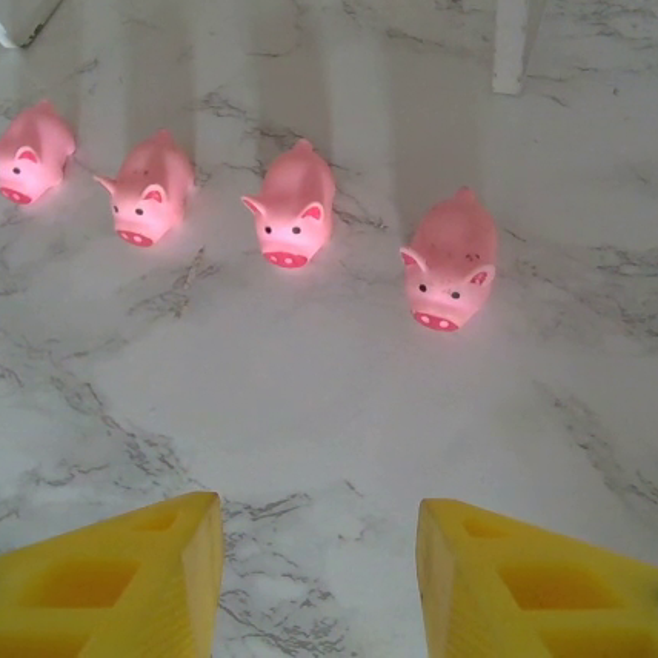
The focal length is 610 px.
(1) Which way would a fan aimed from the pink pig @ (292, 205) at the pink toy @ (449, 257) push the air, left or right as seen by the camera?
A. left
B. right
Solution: B.
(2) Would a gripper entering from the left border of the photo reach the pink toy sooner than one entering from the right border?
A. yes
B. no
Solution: B.
